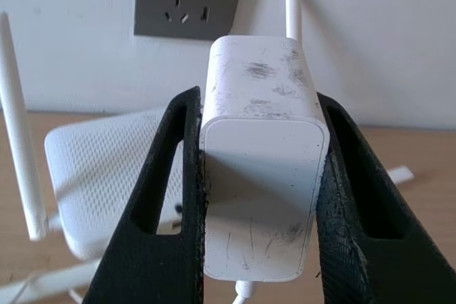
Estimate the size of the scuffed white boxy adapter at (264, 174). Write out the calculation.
Actual span ≈ 7.0 cm
Edge pixels: (264, 36), (264, 281)
Apparent span = 281 − 36 = 245 px
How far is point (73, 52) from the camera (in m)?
0.40
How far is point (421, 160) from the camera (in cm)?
47.2
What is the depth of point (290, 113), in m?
0.10
